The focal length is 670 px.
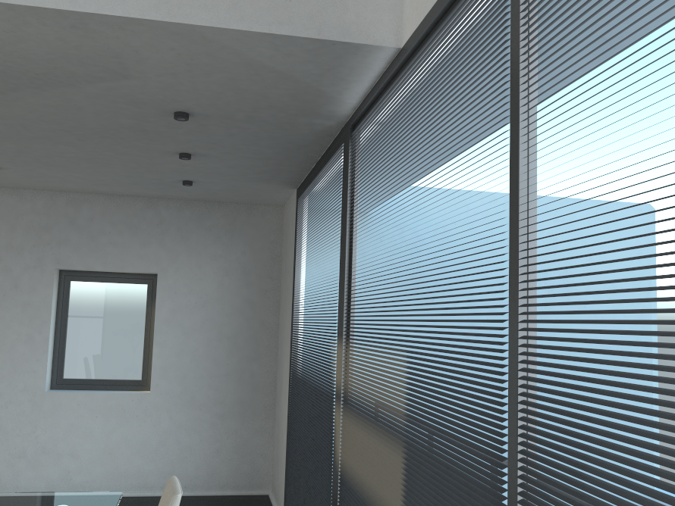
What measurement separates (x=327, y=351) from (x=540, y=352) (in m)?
2.50

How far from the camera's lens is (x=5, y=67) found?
9.99ft

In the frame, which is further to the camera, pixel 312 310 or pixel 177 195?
pixel 177 195

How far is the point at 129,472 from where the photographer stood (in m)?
6.00

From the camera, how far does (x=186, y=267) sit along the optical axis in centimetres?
627

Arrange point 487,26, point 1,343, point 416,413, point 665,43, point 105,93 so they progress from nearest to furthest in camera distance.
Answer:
point 665,43 → point 487,26 → point 416,413 → point 105,93 → point 1,343

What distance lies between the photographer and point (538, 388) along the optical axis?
1.48 meters

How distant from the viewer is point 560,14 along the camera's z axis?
4.80ft

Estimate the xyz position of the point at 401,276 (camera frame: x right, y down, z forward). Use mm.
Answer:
(241, 87, 2536)

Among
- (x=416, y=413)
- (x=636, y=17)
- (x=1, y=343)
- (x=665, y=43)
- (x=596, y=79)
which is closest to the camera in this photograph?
(x=665, y=43)

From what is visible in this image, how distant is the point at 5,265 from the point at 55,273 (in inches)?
16.6

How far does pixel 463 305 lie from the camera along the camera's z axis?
199 cm

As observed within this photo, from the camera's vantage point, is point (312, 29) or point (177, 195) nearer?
point (312, 29)

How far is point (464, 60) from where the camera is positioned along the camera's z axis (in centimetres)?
201

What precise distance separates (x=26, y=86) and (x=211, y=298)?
3.25 metres

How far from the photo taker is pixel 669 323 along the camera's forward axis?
1075 millimetres

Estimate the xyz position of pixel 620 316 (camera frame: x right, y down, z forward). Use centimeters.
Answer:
(51, 11, 121)

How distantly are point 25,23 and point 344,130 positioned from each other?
1723mm

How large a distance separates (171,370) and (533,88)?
5193mm

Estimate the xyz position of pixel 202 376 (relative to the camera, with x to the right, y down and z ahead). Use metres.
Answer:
(-1.25, 1.15, 6.20)

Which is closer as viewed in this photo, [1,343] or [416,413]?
[416,413]

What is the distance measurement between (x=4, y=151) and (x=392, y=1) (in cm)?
319

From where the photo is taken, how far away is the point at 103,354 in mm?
6250
